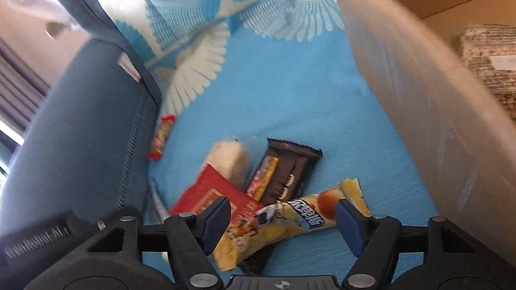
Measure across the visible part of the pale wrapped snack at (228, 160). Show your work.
Real size ≈ 4.2 cm
Opposite edges: (207, 154), (249, 167)
Size in pixels = √((249 - 207)² + (167 - 154)²) = 44 px
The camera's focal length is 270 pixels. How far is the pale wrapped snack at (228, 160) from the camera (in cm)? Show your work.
Distance from the camera = focal length × real size / size in pixels = 270 × 4.2 / 44 = 25.8 cm
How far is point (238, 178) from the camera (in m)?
0.233
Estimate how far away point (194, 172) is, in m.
0.289
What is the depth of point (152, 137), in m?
0.386
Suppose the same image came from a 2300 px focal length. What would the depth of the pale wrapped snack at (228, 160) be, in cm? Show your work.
Distance from the camera = focal length × real size / size in pixels = 2300 × 4.2 / 44 = 219.5 cm
